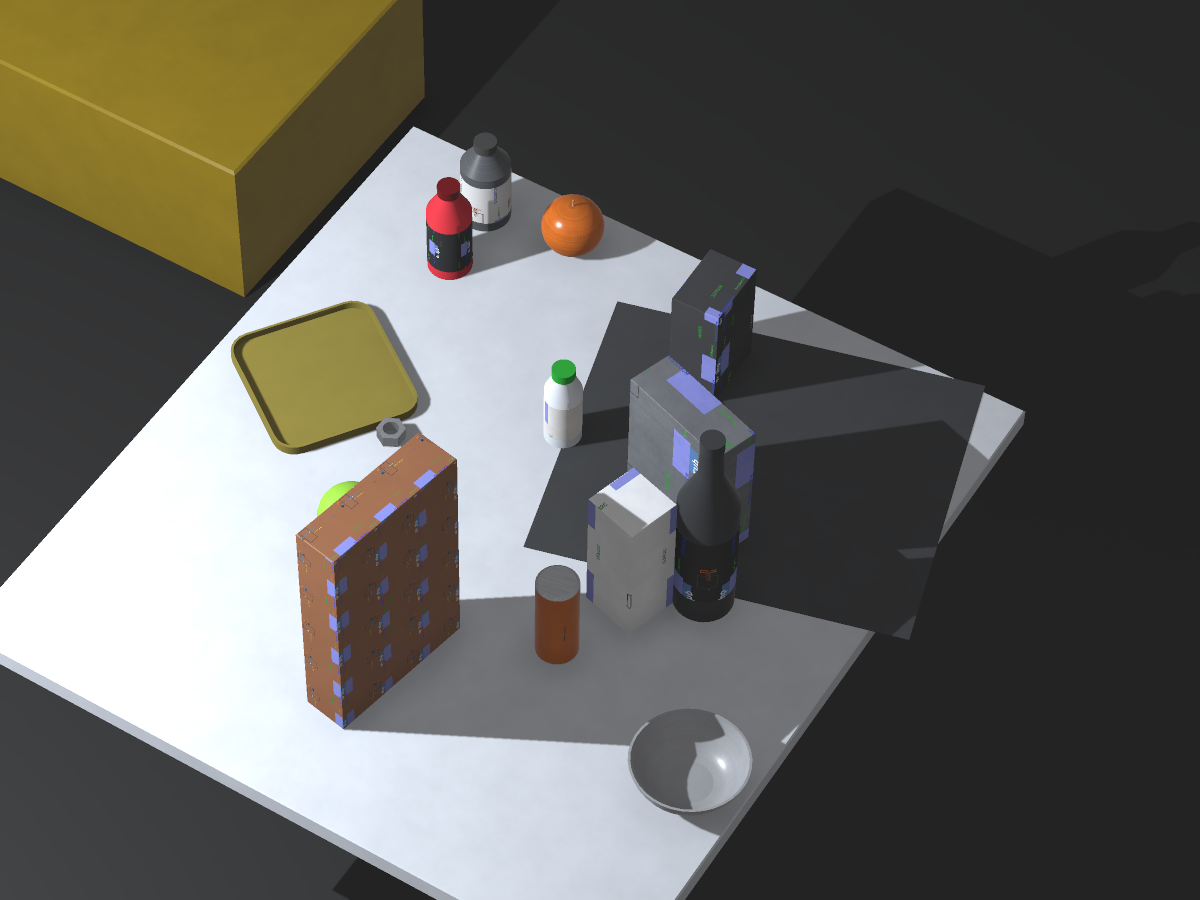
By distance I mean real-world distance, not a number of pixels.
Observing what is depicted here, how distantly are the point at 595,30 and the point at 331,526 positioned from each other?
198.2cm

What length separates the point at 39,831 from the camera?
5264 millimetres

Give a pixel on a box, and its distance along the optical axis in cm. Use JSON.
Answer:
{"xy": [714, 320], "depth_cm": 483.5}

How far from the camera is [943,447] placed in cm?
491.4

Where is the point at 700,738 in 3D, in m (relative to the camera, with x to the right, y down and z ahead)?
(0.117, 0.337, 4.610)

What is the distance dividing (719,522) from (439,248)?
2.145 ft

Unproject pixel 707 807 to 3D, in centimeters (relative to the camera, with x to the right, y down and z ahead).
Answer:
(12.4, 41.3, 456.0)

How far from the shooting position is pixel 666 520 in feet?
15.127

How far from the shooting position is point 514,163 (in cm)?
604.2

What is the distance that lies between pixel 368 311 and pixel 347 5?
970 mm

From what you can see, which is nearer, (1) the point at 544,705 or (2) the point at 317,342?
(1) the point at 544,705

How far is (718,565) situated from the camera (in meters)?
4.655

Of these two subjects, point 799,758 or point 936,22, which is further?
point 936,22

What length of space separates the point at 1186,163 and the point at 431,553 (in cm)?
194.6

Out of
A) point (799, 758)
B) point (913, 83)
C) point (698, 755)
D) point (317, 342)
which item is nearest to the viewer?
point (698, 755)

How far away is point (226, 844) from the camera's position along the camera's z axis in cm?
525.6

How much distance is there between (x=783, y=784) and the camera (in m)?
5.331

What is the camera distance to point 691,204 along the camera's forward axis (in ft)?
19.667

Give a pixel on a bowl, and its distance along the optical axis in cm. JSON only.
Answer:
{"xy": [689, 761], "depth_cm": 460.7}
